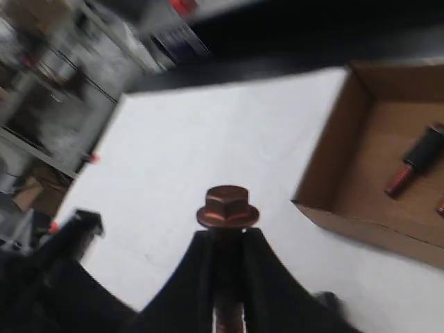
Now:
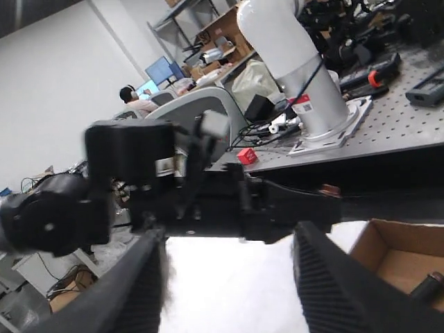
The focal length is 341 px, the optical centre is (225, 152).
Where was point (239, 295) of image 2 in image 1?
[201, 177]
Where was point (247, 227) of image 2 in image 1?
moved
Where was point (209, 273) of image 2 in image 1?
[165, 158]
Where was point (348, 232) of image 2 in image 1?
[321, 89]
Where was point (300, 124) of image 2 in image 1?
out of view
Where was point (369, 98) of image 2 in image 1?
out of view
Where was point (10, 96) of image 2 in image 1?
out of view
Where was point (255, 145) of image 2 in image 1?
out of view
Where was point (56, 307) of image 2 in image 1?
[23, 204]
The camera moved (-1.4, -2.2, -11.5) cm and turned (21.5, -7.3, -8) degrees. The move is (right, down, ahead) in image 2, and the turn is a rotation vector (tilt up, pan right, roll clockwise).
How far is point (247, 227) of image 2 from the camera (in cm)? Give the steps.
Same point in image 1: it moved, so can't triangulate
Estimated depth ≈ 31.0 cm
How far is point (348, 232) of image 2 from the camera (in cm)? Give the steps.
Same point in image 1: (321, 89)
Lens distortion: small
With the camera's turn undone = (321, 89) rotated by (-21.5, 7.3, 8) degrees = (371, 236)
Disparity in x = 371 − 348 = 23 px
Pixels from centre = 371 − 225 = 146 px
Depth = (focal length × move right − pixels from centre × move ahead) ÷ disparity = (341 × (-1.4) − 146 × (-11.5)) ÷ 23 = (-477.4 − (-1679)) ÷ 23 = 1201.6 ÷ 23 = 52.2 cm
